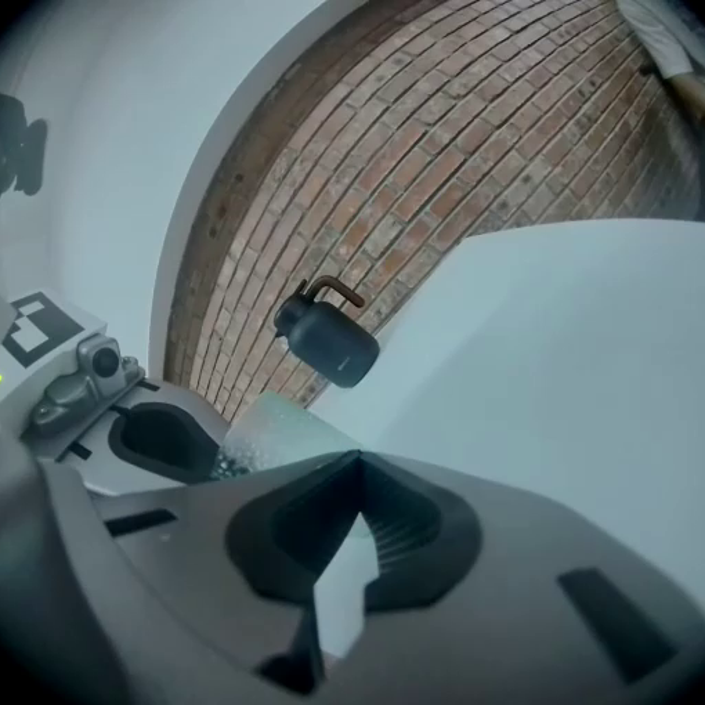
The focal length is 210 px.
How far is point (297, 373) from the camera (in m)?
0.710
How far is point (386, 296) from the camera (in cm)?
54.9
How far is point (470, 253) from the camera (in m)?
0.347
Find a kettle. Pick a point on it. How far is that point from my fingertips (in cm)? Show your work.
Where the fingertips would meet: at (354, 452), depth: about 10.7 cm
Kettle: at (328, 336), depth: about 38.5 cm
Forward = object depth - fingertip depth = 38.5 - 10.7 = 27.8 cm
Right of the fingertips: about -6.5 cm
Down from the fingertips: about -8.5 cm
Distance = sqrt(forward^2 + right^2 + down^2) = sqrt(27.8^2 + (-6.5)^2 + (-8.5)^2) = 29.8 cm
